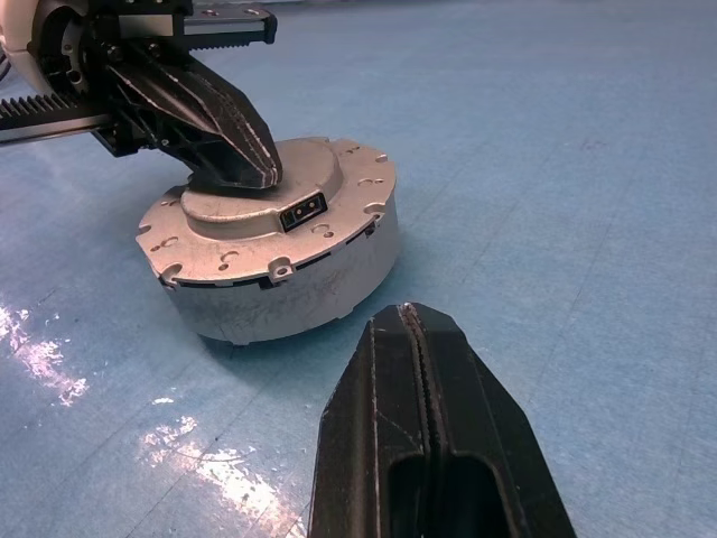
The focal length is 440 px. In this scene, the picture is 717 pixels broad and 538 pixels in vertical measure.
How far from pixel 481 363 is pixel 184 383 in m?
0.126

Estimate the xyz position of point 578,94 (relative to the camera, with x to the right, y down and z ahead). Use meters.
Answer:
(0.149, -0.115, 0.292)

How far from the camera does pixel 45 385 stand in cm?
18.0

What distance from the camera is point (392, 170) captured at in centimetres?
16.2

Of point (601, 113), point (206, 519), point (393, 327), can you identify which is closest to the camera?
point (393, 327)

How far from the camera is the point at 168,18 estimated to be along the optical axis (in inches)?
6.10

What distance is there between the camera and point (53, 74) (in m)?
0.161

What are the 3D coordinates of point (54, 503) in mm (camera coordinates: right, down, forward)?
(-96, 75, 141)

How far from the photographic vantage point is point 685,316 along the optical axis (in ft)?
0.484

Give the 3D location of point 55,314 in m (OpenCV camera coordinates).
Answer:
(-0.145, 0.022, 0.215)

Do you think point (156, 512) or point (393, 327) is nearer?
point (393, 327)

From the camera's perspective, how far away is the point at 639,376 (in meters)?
0.136

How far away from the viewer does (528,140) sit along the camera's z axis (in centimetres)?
25.9

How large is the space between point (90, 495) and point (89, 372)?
0.181 feet

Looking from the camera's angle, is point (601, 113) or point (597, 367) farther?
point (601, 113)

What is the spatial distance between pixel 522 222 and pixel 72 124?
186mm

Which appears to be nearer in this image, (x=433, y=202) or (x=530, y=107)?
(x=433, y=202)

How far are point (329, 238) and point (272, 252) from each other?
18 mm

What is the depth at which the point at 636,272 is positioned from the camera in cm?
16.5

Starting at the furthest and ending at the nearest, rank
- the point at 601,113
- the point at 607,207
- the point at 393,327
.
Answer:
1. the point at 601,113
2. the point at 607,207
3. the point at 393,327

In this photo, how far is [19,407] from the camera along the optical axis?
173 mm

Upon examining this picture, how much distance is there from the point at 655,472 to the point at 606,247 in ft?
0.301

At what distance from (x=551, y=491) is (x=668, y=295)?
13.0 centimetres
